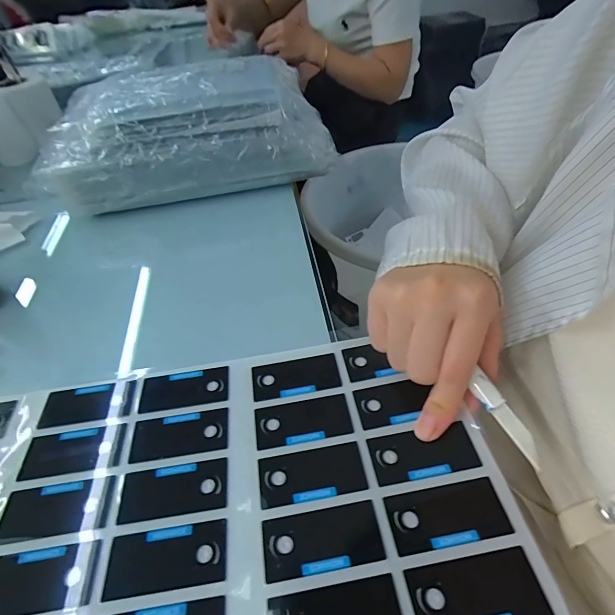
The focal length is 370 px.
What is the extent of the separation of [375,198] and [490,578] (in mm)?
975

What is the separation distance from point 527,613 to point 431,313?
14.1 centimetres

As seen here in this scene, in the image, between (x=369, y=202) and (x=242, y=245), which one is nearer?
(x=242, y=245)

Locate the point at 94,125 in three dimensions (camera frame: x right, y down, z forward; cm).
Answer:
(-20.9, -17.7, 36.6)

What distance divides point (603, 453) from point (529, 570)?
79 millimetres

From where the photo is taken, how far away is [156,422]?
0.240 metres

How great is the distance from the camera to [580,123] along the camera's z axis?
0.242 meters

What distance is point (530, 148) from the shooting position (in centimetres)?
26.2

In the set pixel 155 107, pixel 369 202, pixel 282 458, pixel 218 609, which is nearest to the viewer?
pixel 218 609

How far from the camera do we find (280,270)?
0.523m

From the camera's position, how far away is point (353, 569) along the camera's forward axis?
0.591ft

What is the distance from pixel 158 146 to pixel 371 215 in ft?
2.498

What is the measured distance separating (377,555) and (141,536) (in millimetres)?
122

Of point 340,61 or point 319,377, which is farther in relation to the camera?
point 340,61

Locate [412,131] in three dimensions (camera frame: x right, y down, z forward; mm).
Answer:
(522, -873, 1862)

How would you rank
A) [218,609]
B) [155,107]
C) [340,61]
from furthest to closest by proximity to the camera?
1. [340,61]
2. [155,107]
3. [218,609]

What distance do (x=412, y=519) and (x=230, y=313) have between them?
1.290 feet

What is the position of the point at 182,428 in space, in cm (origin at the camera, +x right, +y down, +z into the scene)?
(-7.9, 7.7, 23.7)

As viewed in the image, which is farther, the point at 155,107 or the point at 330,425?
the point at 155,107

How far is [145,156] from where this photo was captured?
381mm

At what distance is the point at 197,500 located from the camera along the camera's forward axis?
206 mm

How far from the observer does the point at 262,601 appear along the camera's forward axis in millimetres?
173

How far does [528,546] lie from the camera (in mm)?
181
